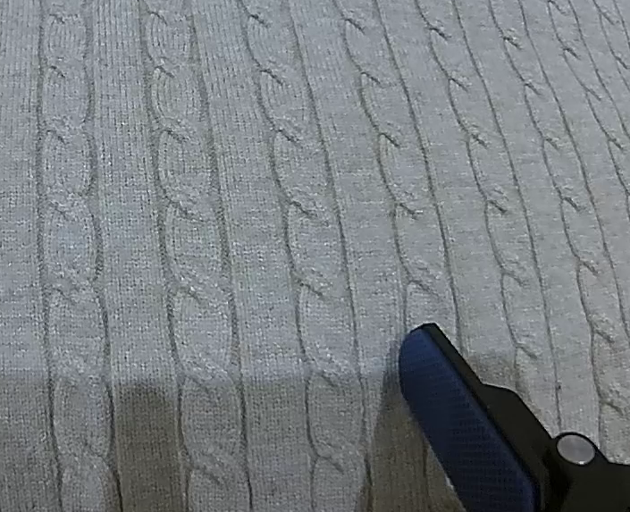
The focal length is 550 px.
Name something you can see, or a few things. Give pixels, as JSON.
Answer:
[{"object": "beige cable-knit sweater", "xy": [172, 98]}]

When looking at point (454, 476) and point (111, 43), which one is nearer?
point (454, 476)

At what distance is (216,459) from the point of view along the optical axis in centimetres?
10.1

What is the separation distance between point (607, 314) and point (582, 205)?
0.030 m

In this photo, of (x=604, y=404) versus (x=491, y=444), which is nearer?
(x=491, y=444)

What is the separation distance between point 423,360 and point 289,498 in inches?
1.46

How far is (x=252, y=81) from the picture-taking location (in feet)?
0.416

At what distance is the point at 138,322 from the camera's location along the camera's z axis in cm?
10.4

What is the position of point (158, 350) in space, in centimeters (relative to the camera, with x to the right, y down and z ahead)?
(-3.0, 1.9, 10.4)

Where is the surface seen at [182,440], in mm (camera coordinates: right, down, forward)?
(-24, 37, 101)

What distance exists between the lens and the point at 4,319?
0.318 ft

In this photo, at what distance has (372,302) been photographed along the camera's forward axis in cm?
11.8

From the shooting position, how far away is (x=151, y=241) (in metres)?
0.109

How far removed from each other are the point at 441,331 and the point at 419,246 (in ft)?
0.074

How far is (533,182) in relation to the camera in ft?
0.451

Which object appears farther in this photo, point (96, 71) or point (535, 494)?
point (96, 71)

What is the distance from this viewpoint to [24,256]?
10.1 centimetres

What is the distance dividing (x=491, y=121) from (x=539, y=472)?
95 millimetres
